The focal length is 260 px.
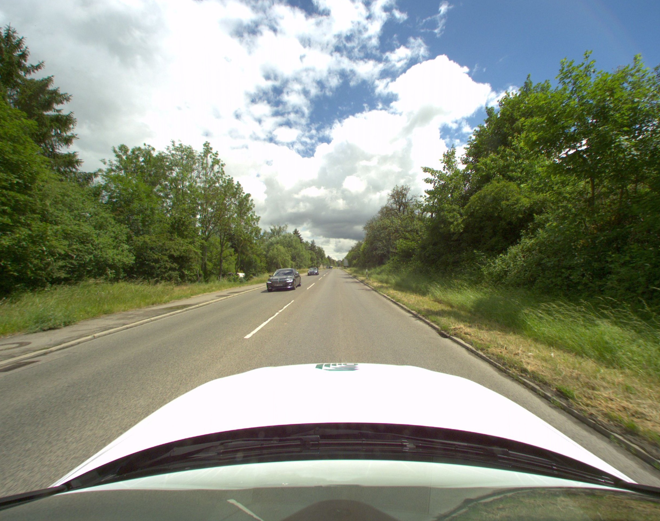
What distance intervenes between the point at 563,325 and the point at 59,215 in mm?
18571

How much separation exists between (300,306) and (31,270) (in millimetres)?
10196

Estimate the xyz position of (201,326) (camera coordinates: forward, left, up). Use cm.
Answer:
(724, 356, -182)

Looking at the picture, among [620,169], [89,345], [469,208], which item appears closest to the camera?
[89,345]

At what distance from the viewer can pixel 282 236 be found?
240ft

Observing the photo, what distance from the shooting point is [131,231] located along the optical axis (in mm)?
17550

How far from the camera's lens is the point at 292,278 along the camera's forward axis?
18.2 meters

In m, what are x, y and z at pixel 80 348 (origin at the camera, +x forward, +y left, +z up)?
(5.83, 5.54, -1.93)

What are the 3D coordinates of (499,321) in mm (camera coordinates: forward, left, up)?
(6710, -4424, -1574)

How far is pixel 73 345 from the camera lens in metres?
6.11

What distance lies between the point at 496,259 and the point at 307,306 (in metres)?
7.85

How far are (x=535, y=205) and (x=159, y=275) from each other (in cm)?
2270

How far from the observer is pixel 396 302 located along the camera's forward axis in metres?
10.3

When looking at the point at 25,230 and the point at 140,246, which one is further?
the point at 140,246

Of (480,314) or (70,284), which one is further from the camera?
(70,284)

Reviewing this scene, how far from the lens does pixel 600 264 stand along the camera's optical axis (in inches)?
287

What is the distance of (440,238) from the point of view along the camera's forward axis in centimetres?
1571

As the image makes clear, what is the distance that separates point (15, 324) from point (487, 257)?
1603cm

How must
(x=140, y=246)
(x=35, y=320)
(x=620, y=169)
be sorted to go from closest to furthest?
(x=620, y=169) < (x=35, y=320) < (x=140, y=246)

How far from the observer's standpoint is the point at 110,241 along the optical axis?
13.9 meters

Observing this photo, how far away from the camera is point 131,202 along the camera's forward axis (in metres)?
18.2

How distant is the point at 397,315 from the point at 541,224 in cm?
787

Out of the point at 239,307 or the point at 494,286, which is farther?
the point at 239,307
